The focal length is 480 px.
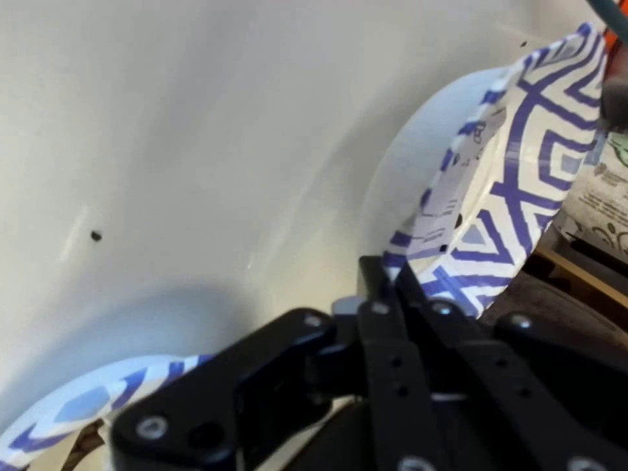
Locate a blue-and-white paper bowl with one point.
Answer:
[515,176]

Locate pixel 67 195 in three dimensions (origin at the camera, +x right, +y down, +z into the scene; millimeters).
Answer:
(-76, -12, 144)

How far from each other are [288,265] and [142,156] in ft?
0.348

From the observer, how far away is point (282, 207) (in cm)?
21.4

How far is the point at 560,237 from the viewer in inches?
19.74

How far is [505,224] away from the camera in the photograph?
23.6cm

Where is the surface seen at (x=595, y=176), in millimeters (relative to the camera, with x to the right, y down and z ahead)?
(194, -41, 340)

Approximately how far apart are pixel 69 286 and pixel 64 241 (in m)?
0.020

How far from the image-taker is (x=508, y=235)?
0.778 feet

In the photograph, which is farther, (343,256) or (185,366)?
(343,256)

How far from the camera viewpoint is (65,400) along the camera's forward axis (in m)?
0.152

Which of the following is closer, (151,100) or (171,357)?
(151,100)

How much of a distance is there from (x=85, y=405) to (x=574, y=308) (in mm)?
326

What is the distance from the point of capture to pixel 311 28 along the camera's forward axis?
16.9 centimetres

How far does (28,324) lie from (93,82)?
8.7cm

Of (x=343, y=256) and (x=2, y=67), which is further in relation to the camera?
(x=343, y=256)

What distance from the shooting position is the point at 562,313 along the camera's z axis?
0.335 m

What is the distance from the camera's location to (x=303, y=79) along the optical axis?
0.180 metres
